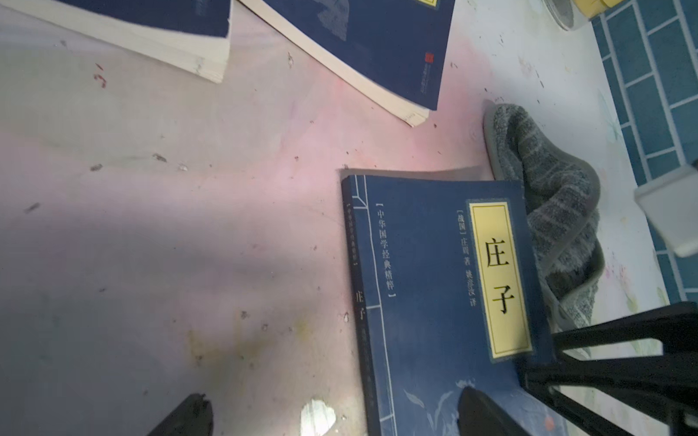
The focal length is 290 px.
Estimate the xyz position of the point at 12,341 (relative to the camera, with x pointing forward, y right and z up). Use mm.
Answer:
(81, -102, -35)

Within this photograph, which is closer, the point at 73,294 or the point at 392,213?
the point at 73,294

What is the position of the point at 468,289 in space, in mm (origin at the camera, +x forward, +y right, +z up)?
(174, 70, -40)

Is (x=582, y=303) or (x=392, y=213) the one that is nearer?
(x=392, y=213)

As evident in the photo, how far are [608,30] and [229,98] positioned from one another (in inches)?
28.57

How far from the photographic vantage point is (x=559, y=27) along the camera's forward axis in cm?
43.1

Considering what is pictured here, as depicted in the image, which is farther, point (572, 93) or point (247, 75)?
point (572, 93)

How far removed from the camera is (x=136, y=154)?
111mm

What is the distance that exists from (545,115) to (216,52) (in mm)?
358

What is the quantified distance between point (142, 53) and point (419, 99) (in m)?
0.149

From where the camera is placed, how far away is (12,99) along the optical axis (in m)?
0.094

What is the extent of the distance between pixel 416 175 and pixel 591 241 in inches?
6.38

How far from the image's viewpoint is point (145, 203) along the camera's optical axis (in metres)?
0.109

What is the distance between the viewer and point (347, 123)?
0.176 metres

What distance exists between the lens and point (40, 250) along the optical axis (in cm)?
8.9

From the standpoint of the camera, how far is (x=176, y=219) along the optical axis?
0.113 m

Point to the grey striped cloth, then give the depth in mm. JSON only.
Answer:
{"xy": [559, 205], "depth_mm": 230}

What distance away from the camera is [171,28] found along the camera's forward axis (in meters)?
0.109
